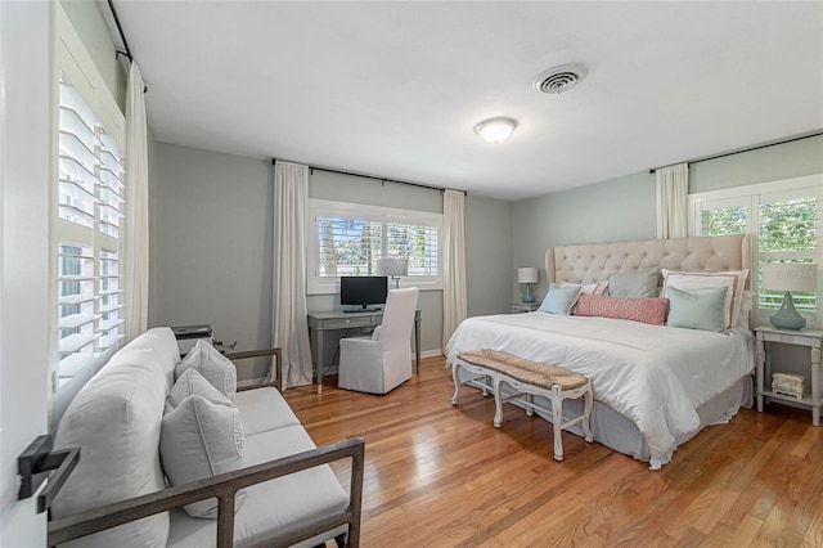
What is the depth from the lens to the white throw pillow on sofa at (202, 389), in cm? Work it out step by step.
Edges: (167, 403), (232, 401)
Actual span across the view ~ 27.1 cm
Span in the image = sqrt((232 - 167)**2 + (403 - 401)**2) = 65 px
Focal length ~ 340 px
Depth = focal length * actual span / span in the image = 340 * 27.1 / 65 = 141.8 cm
